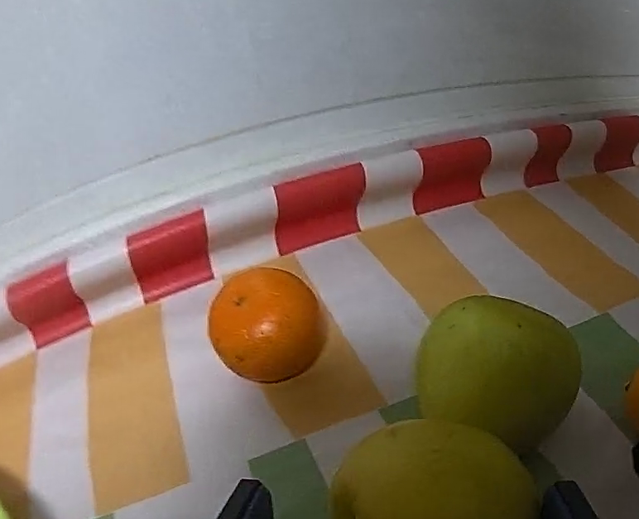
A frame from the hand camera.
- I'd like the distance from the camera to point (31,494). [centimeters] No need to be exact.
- 16 centimeters
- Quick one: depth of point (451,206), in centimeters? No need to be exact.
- 28 centimeters
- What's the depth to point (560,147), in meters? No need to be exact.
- 0.27 meters
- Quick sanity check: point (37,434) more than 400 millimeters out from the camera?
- nope
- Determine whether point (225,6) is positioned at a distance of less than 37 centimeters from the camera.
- yep
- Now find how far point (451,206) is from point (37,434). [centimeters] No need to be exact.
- 24 centimeters
